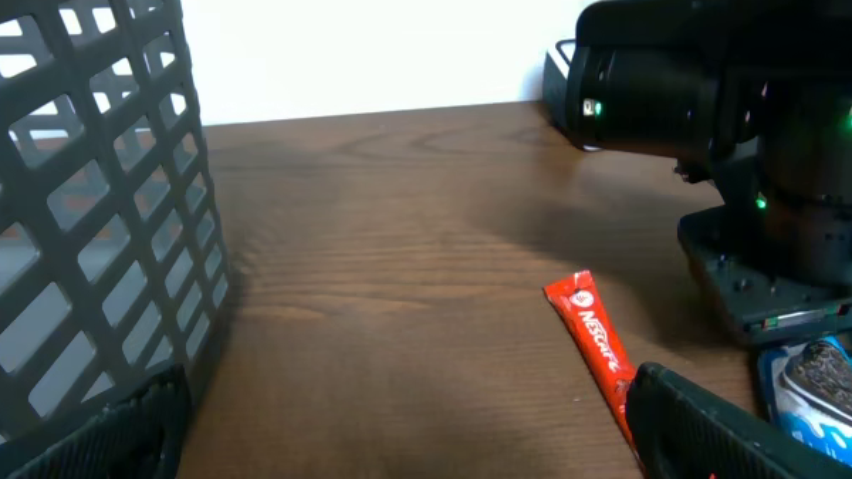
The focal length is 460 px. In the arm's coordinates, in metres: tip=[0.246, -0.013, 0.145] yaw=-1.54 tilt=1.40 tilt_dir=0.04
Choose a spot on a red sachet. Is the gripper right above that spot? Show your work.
Red sachet: pixel (594, 340)
Going straight down, the gripper lands: below the image
Offset right in the image ≈ 0.112 m
Offset up in the image ≈ 0.133 m
Image right, in the arm's axes = (cos(yaw), sin(yaw)) = (cos(-1.54), sin(-1.54)) = (0.031, -1.000)
Image up, in the arm's axes = (-sin(yaw), cos(yaw)) = (1.000, 0.031)
Move = offset right × image right + offset up × image up = 0.112 × (0.031, -1.000) + 0.133 × (1.000, 0.031) = (0.136, -0.108) m
New position = tip + move = (0.246, -0.013) + (0.136, -0.108) = (0.382, -0.121) m
Length of the move = √(0.136² + (-0.108)²) = 0.174 m
Lined up (within 0.02 m)? 0.174 ≥ 0.02, so no
